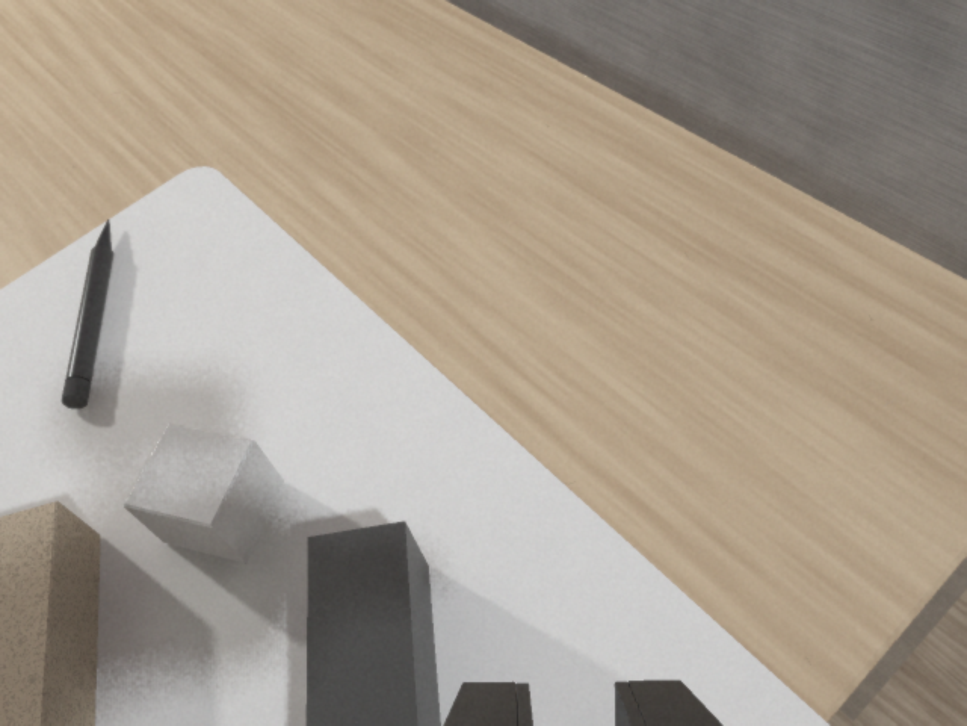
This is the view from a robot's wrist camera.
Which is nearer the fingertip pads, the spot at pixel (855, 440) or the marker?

The spot at pixel (855, 440).

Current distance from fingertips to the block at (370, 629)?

166 mm.

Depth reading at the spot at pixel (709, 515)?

328 mm.

